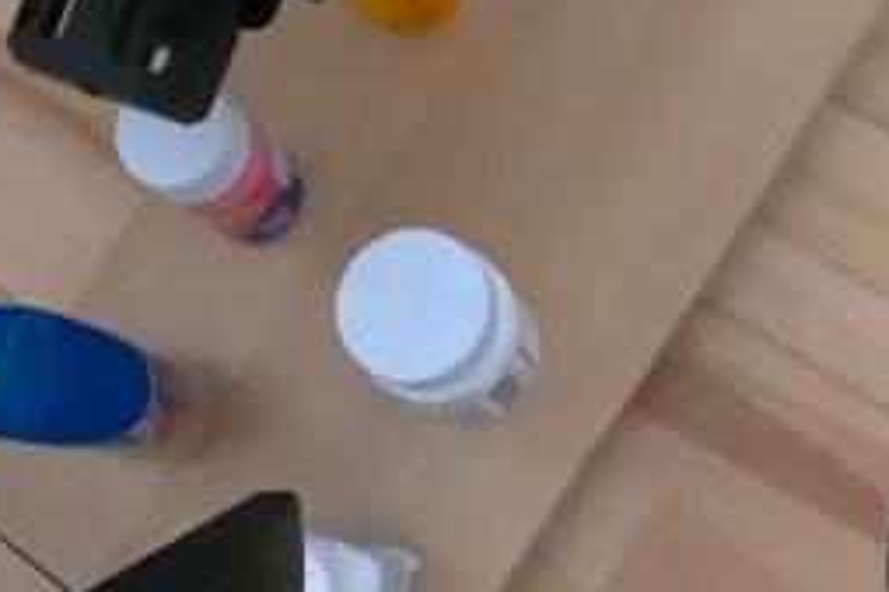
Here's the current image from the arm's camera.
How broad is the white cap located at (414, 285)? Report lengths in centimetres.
roughly 4.3cm
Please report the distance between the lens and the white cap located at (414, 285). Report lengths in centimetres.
I'd say 31.5cm.
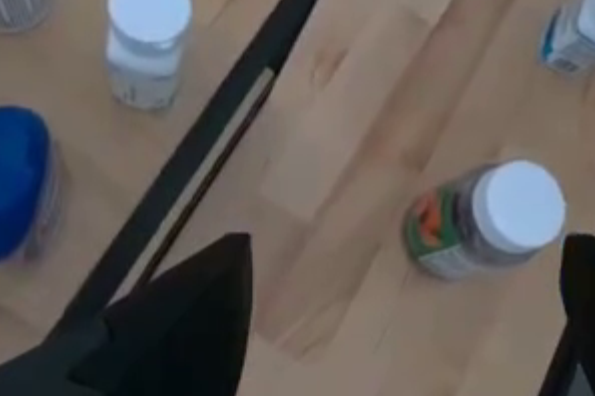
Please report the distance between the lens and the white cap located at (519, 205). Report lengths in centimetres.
I'd say 36.1cm.
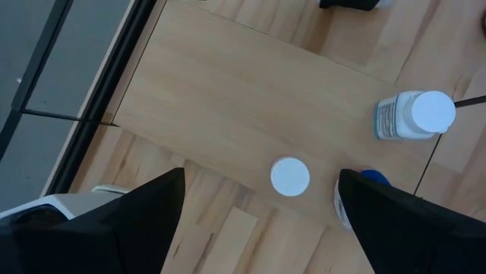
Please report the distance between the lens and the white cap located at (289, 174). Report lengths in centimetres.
I'd say 24.3cm.
